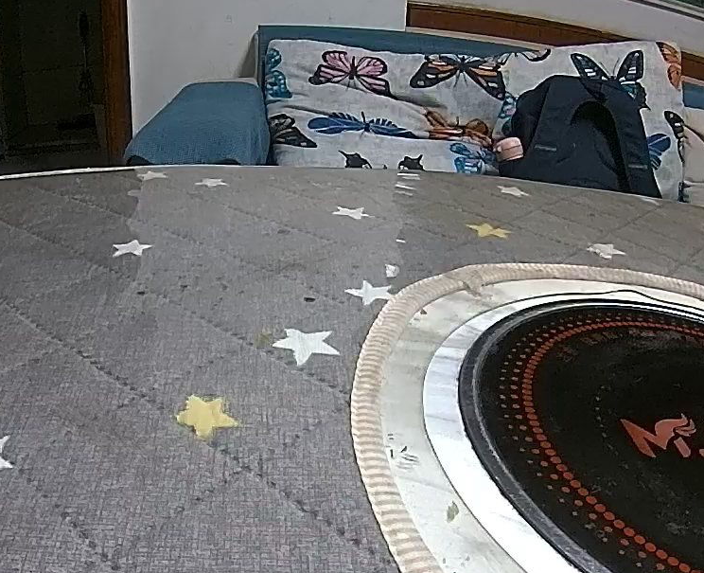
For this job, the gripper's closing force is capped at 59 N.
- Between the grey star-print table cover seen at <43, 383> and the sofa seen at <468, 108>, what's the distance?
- About 1.72 m apart.
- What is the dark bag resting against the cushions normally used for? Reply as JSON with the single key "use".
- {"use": "carrying belongings"}
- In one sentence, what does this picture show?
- A table with a grey star-print cover and a round black cooktop-like plate set into it stands in front of a blue sofa with butterfly-print cushions and a dark backpack.
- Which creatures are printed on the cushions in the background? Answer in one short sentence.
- The cushions are printed with butterflies.
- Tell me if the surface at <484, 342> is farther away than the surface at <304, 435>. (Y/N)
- Y.
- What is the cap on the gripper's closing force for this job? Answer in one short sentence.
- The closing force is capped at 59 N.
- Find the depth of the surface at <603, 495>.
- 0.21 m, roughly.
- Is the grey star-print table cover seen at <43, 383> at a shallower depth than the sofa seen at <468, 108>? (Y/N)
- Y.
